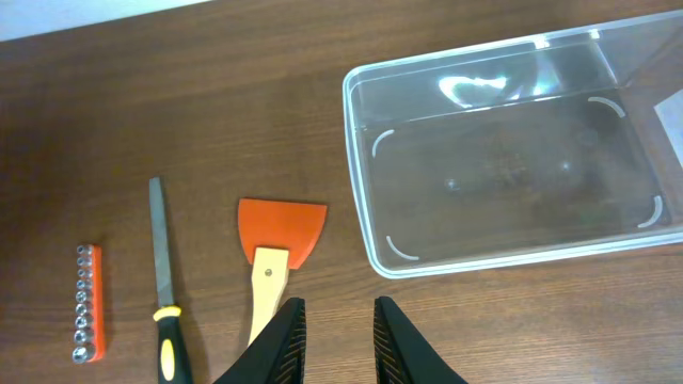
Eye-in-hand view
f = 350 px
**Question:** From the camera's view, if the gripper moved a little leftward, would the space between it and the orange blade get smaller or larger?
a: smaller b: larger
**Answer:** a

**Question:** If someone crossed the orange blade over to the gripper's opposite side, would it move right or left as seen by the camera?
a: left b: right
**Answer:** b

